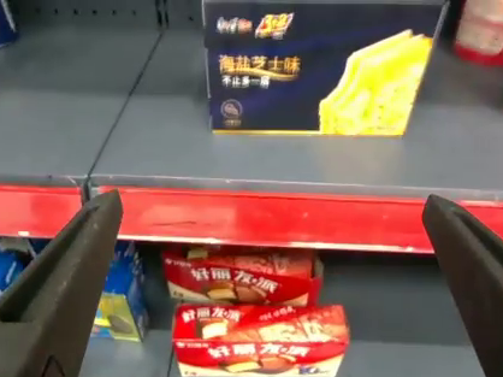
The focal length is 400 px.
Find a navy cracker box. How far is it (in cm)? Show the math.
Position in the image: (317, 62)
Endpoints: (207, 68), (425, 68)
Apparent size = 425 − 207 = 218 px
Physical size ≈ 15.4 cm
Distance = focal length × physical size ÷ apparent size = 400 × 15.4 ÷ 218 = 28.3 cm
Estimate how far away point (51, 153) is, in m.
0.299
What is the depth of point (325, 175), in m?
0.284
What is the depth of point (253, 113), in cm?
30.2
